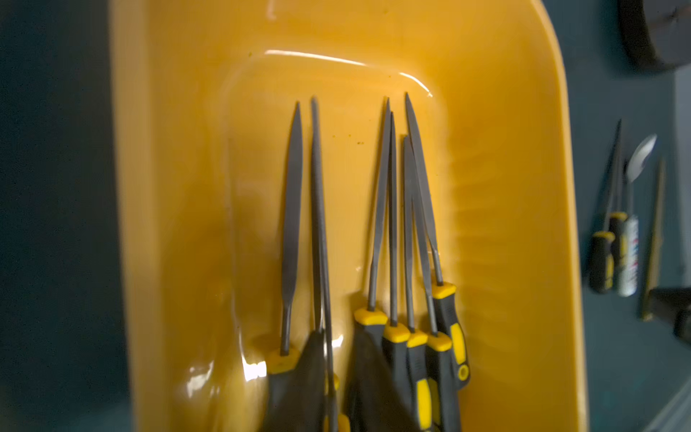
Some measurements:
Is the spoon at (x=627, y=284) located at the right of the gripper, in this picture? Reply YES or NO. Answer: YES
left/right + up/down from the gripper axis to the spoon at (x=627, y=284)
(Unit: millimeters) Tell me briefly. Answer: The gripper should go 319 mm right and 103 mm down.
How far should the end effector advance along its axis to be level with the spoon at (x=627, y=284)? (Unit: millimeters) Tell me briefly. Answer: Close to 143 mm.
